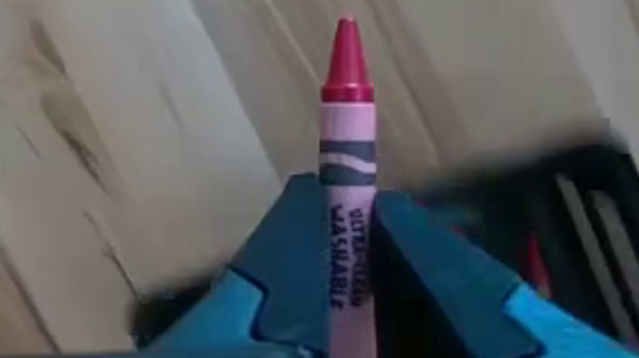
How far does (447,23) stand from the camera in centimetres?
19.6

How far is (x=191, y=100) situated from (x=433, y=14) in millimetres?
73

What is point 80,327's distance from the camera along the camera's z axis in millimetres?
235

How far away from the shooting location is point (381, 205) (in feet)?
0.32

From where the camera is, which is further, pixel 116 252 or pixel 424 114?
pixel 116 252

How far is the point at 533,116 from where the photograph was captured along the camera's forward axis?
0.20 meters

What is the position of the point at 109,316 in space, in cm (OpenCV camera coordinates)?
(-6.5, 4.2, 23.2)

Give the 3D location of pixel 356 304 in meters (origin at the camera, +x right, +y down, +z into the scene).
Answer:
(0.005, 0.016, 0.100)

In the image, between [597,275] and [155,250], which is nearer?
[597,275]

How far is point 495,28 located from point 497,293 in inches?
5.27

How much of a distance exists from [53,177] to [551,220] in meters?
0.15

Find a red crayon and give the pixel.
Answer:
(347, 173)

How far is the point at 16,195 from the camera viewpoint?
0.23 m

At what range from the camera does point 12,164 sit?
0.23 meters

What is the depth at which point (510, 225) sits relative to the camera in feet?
0.66

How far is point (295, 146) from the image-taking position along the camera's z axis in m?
0.21

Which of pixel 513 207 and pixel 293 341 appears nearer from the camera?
pixel 293 341

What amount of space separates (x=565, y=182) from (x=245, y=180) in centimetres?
8.8
